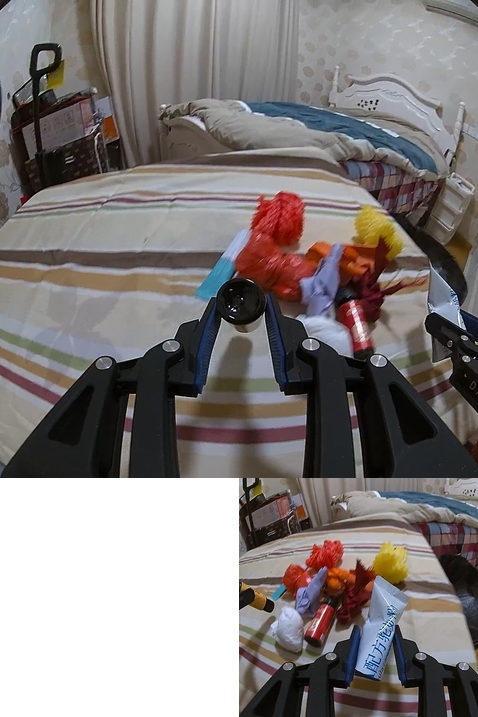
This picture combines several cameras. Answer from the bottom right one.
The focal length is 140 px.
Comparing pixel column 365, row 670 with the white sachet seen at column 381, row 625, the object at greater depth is the white sachet seen at column 381, row 625.
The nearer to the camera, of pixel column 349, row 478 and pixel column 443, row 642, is pixel column 443, row 642.
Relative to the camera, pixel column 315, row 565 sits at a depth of 26.4 cm.
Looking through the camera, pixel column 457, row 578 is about 38.8 cm away.
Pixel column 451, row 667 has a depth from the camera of 6.3 cm.
